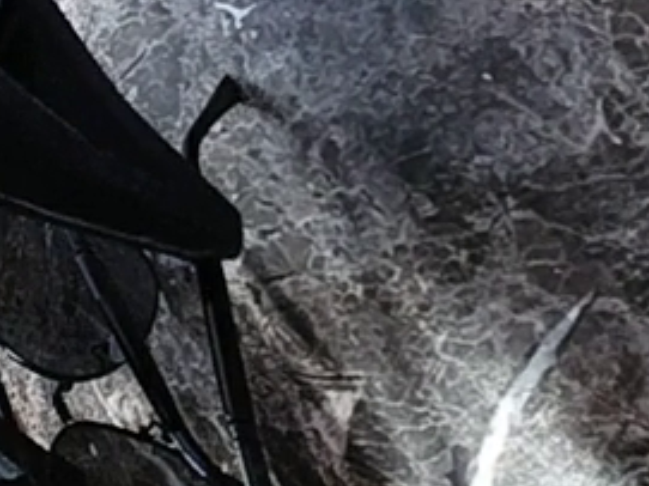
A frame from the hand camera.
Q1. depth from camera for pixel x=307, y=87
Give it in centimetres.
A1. Close to 18.7 cm.

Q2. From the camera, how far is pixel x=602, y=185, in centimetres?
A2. I'd estimate 13.2 cm.

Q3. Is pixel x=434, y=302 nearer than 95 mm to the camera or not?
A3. no

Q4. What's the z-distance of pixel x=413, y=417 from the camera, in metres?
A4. About 0.157 m.

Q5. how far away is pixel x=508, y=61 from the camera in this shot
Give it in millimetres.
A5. I'd estimate 148 mm.

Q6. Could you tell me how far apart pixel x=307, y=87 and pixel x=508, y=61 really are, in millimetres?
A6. ~55 mm

